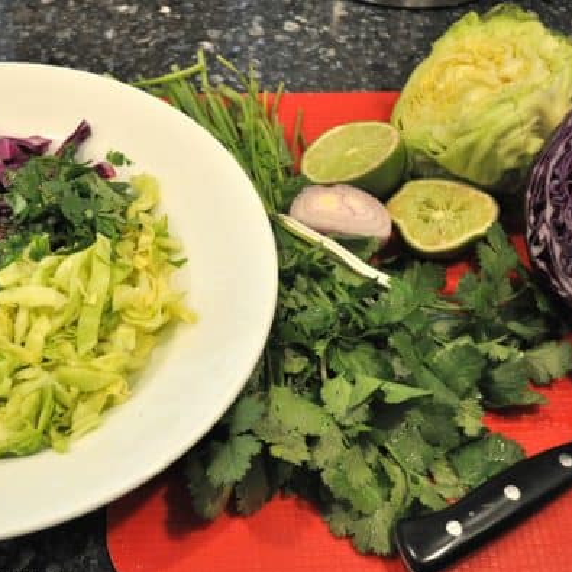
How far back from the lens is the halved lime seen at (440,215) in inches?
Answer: about 19.8in
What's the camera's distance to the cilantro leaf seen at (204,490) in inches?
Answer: about 16.1in
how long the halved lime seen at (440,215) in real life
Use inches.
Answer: about 2.2in
